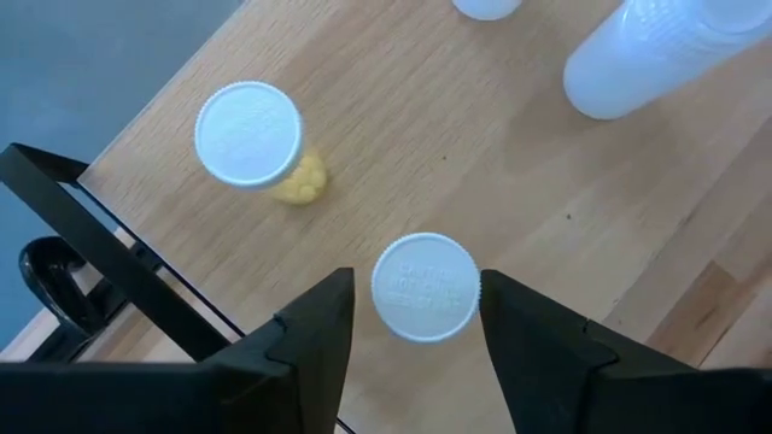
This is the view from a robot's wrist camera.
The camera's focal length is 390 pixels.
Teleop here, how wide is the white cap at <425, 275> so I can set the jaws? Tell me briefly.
The true width of the white cap at <425, 275> is 26 millimeters.

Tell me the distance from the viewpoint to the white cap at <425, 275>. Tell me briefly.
The white cap at <425, 275> is at a depth of 93 millimeters.

